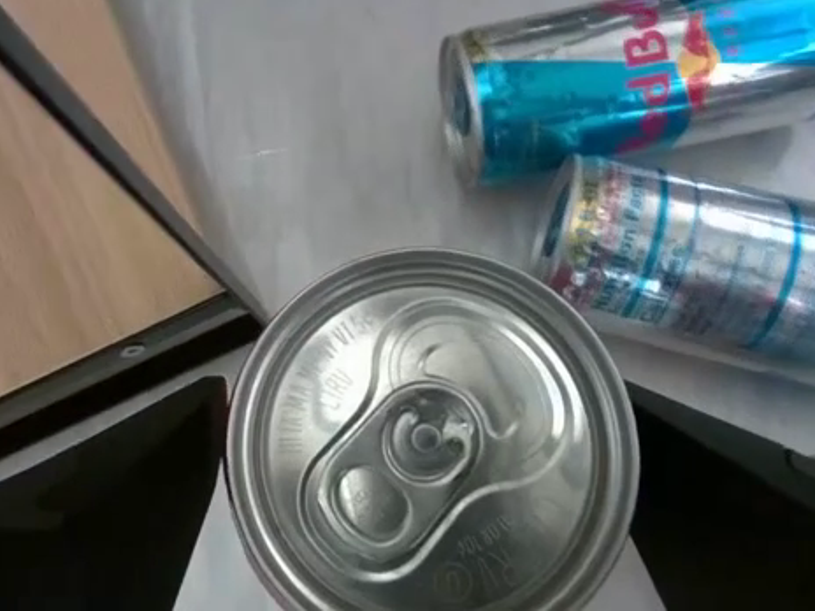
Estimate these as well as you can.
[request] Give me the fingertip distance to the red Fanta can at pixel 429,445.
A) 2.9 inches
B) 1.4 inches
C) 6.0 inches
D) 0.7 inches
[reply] B
